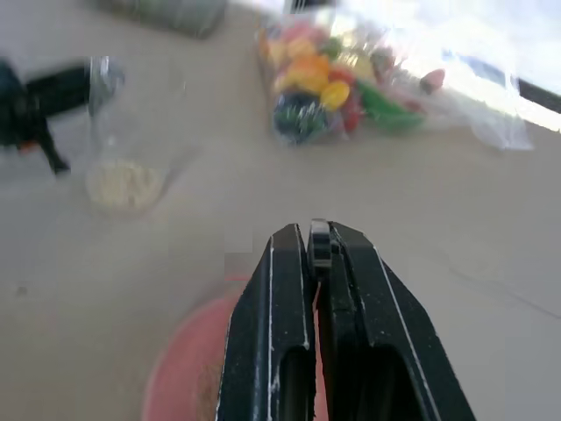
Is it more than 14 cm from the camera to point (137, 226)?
Yes

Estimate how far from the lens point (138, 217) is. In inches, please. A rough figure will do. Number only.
13

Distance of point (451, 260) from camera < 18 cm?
No

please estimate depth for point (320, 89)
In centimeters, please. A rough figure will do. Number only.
44

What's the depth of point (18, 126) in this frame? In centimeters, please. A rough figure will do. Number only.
28

